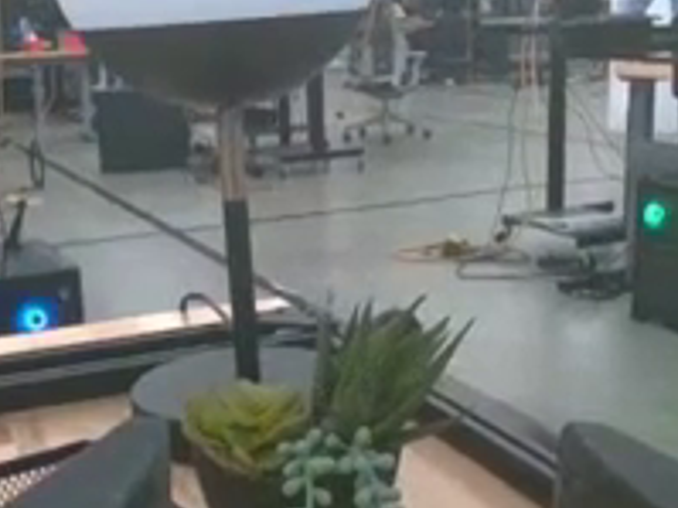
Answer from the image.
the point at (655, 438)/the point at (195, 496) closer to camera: the point at (195, 496)
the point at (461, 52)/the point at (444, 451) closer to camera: the point at (444, 451)
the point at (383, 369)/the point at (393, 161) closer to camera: the point at (383, 369)
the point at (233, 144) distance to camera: 66.8 centimetres
